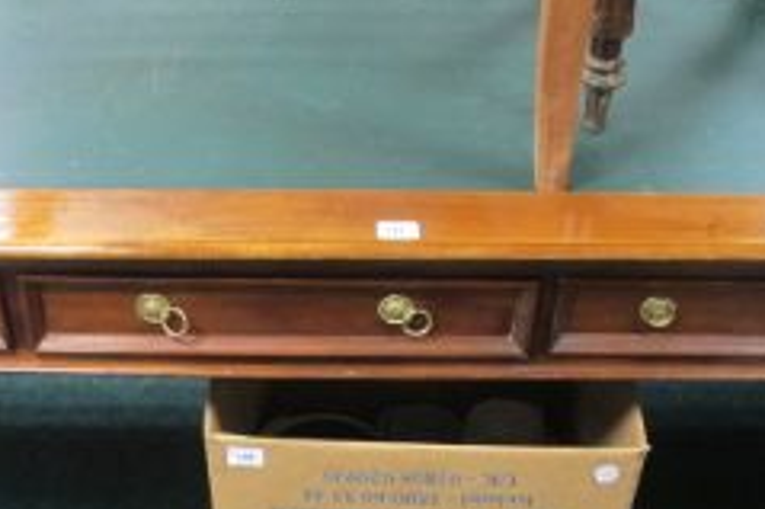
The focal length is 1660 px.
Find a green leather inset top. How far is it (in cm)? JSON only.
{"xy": [292, 62], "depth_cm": 188.1}
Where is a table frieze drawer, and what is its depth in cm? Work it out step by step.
Pixel: (280, 318)
Edges: (30, 312), (529, 324)
Apparent size = √((529 - 30)² + (324 - 312)²) = 499 px
True size ≈ 51.3 cm
Depth = focal length × true size / apparent size = 1660 × 51.3 / 499 = 170.7 cm
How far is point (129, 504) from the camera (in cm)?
240.3
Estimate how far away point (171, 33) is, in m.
1.937
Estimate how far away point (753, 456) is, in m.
2.459
